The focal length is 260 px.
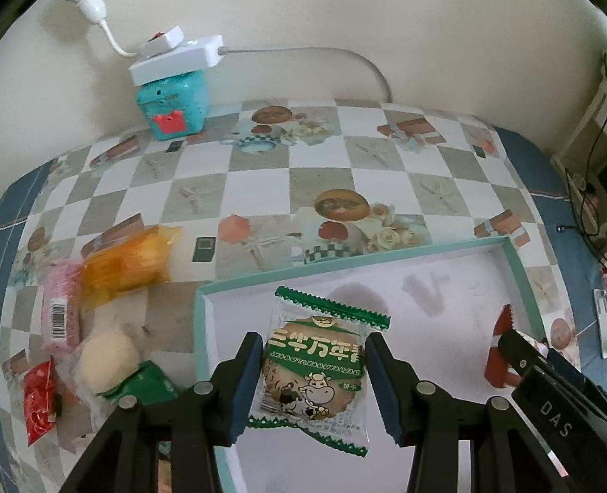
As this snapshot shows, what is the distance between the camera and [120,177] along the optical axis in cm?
27.1

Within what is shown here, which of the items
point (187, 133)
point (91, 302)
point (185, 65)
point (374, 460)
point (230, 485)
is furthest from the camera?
point (187, 133)

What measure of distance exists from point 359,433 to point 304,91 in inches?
15.47

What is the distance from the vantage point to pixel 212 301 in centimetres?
18.3

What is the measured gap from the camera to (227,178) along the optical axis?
0.262m

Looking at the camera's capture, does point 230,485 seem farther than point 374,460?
No

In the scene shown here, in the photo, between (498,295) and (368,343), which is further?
(498,295)

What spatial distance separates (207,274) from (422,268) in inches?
7.32

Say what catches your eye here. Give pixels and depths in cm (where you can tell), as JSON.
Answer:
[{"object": "red pack", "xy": [495, 366], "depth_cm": 13.7}, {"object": "tray", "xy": [521, 274], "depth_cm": 19.0}, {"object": "pink pack", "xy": [61, 310]}, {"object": "orange pack", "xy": [124, 261], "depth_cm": 17.1}, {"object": "small red packet", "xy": [39, 401]}, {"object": "pale round bun", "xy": [108, 355], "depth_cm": 13.9}]

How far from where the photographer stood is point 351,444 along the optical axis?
0.088 m

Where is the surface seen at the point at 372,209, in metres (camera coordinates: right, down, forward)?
(0.067, -0.037, 0.246)

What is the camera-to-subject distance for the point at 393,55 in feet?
0.920

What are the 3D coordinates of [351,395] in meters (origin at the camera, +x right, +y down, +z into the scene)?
(0.020, 0.063, 0.097)

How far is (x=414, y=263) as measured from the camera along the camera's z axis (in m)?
0.212

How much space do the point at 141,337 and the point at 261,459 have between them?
0.138m

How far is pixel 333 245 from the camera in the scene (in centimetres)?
22.5

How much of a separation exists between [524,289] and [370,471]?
8.56 inches

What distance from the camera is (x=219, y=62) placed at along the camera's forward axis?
0.903 ft
